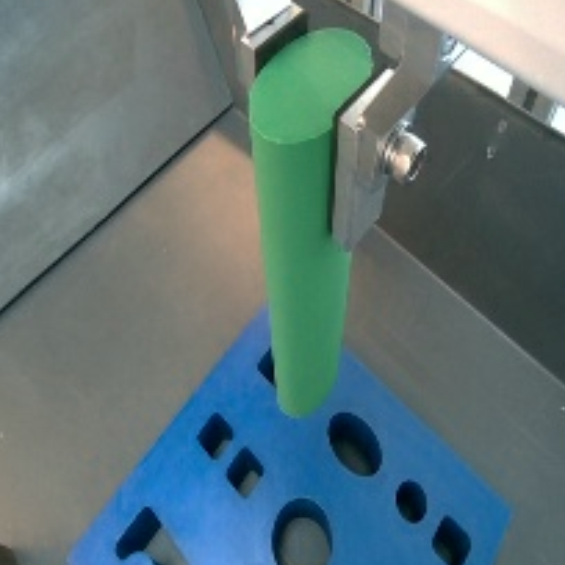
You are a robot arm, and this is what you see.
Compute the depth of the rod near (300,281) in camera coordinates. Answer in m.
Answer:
about 0.148 m
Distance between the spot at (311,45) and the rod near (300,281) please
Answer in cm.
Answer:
about 5.7 cm
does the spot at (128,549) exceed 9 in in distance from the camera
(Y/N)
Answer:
Y
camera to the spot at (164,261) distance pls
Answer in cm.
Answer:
about 47.9 cm
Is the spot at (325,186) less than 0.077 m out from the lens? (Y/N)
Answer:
N
